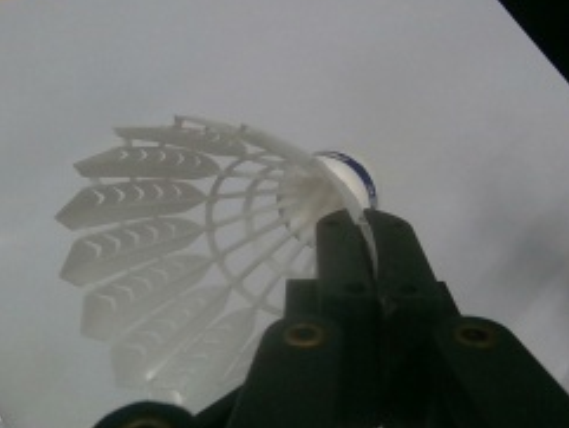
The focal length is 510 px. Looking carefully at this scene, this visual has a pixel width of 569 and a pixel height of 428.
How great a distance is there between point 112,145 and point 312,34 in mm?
200

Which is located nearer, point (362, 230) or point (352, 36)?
point (362, 230)

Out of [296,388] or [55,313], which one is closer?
[296,388]

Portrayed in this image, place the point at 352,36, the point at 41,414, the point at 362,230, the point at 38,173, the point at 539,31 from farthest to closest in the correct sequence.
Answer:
the point at 539,31, the point at 352,36, the point at 38,173, the point at 41,414, the point at 362,230

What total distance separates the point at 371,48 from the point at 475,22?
0.14 m

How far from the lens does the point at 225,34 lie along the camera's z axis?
1.360 feet

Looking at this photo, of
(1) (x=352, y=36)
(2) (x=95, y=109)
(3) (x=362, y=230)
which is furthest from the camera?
(1) (x=352, y=36)

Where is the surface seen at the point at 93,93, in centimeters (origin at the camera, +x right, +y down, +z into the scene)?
(-13.3, -8.4, 36.2)

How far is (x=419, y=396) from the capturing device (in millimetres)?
78

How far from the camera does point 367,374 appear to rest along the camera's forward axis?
0.08 meters

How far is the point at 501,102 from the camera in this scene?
1.589 feet

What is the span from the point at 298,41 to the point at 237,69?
0.216 feet

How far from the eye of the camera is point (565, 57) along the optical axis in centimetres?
59.1

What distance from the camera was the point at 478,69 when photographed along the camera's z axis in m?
0.49

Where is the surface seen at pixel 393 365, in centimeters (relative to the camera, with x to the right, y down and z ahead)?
(1.7, 2.3, 7.8)

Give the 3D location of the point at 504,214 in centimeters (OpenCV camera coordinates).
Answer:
(19.2, 0.0, 43.8)

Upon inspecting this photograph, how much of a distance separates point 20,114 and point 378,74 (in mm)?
284

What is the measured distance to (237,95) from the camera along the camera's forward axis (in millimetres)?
398

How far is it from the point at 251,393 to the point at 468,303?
368 millimetres

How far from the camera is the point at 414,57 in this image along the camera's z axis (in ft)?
1.54

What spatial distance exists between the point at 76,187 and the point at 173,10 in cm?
16.7

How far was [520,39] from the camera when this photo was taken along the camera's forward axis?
0.53 m
